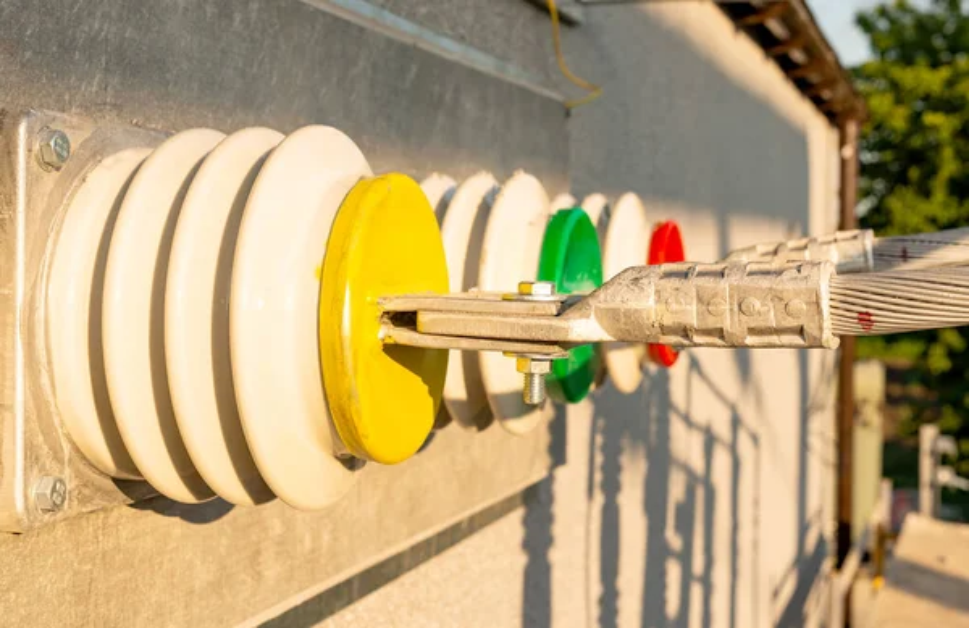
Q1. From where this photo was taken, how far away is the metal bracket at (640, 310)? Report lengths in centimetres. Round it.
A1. 78 cm

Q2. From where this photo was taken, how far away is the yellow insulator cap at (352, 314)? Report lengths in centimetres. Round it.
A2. 82 cm

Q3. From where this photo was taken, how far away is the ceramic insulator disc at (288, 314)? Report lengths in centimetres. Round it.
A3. 81 cm

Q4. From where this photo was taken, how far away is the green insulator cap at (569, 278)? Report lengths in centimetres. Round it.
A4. 108 cm

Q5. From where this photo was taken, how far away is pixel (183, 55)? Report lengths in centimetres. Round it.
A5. 95 cm

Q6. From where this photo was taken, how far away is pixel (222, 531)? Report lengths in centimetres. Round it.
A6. 100 cm

